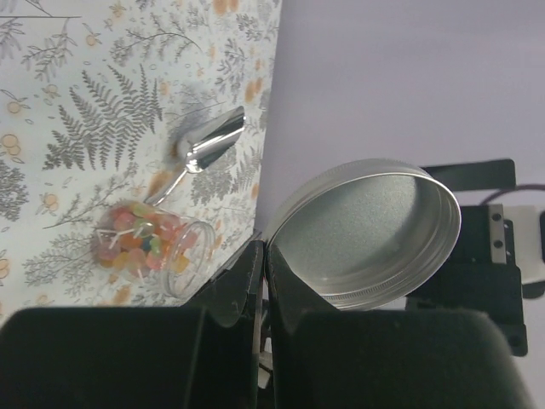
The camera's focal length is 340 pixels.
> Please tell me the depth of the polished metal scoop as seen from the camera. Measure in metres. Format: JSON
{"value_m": 0.419}
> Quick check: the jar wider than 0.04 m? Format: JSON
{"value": true}
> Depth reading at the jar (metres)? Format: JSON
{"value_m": 0.341}
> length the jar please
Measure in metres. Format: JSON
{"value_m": 0.128}
